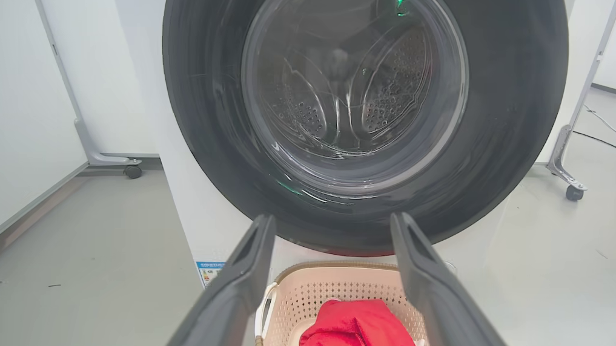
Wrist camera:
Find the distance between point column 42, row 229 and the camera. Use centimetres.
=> 83.8 centimetres
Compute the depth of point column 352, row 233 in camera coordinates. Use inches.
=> 16.8 inches
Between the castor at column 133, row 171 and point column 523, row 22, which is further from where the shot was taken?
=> the castor at column 133, row 171
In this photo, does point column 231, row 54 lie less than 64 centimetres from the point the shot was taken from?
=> yes
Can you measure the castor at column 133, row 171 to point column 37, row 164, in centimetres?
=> 27.9 centimetres
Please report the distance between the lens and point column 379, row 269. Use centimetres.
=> 50.4 centimetres
